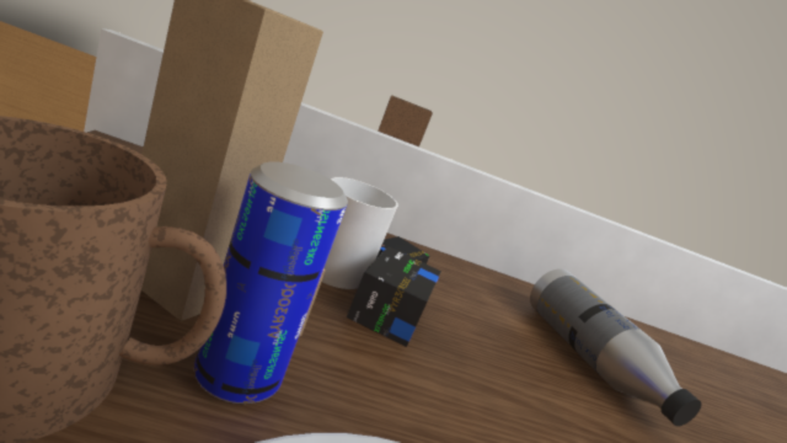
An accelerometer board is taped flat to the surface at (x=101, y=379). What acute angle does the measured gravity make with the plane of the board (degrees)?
3
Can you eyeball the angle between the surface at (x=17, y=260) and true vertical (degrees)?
0
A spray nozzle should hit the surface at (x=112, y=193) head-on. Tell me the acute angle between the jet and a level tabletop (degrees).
0
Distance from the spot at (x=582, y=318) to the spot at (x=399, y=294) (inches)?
9
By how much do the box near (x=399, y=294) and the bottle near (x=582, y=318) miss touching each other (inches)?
6
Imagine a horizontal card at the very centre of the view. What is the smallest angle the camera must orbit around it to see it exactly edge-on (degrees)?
18
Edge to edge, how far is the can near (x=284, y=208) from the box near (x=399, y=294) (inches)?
4
